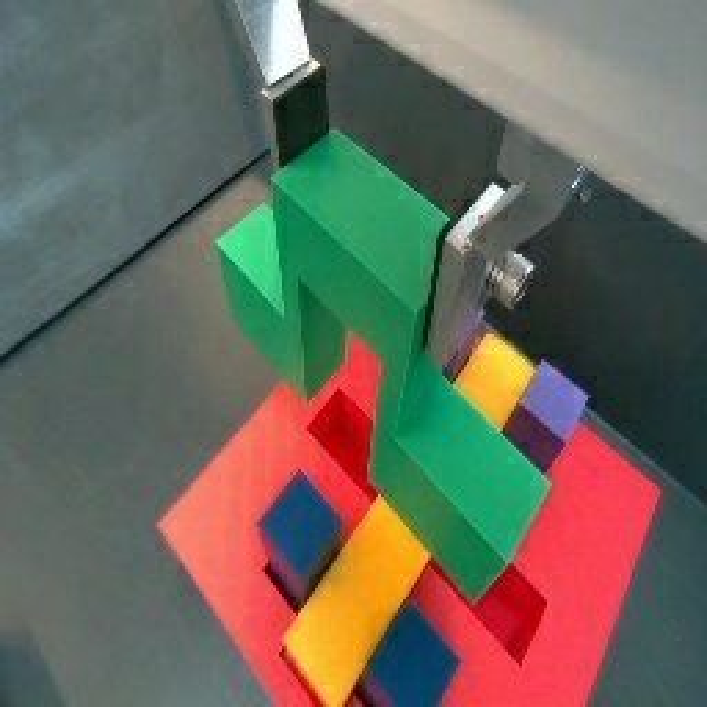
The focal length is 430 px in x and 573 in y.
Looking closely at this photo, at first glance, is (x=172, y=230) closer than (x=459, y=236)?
No

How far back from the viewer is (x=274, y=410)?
29.9cm

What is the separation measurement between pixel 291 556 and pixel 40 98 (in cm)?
39.3

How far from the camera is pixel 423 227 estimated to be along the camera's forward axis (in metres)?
0.135

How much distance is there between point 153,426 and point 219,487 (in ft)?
0.360

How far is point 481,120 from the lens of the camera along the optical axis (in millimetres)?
341

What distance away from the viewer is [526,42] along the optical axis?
0.064 metres

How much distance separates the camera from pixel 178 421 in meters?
0.353

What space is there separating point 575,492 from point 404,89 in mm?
279

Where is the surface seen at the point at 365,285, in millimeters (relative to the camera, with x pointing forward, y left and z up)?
(132, -6, 15)

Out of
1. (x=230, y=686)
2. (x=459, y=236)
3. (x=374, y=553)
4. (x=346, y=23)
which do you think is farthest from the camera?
(x=346, y=23)

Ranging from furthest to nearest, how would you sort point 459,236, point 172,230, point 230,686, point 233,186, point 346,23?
1. point 233,186
2. point 172,230
3. point 346,23
4. point 230,686
5. point 459,236

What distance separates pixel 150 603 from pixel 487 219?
0.968 ft

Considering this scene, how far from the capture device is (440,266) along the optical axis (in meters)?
0.116

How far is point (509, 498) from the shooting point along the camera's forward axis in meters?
0.156

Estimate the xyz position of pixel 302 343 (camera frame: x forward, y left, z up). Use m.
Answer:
(0.191, 0.019, 0.003)

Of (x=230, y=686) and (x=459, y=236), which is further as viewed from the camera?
(x=230, y=686)

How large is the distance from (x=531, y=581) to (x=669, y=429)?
169 mm

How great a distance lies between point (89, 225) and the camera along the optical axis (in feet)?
1.325

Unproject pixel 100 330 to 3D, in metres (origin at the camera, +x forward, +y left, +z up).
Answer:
(0.390, 0.223, 0.016)

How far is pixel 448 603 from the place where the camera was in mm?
248

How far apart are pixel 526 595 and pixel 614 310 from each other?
176mm

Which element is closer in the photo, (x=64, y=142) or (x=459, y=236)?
(x=459, y=236)
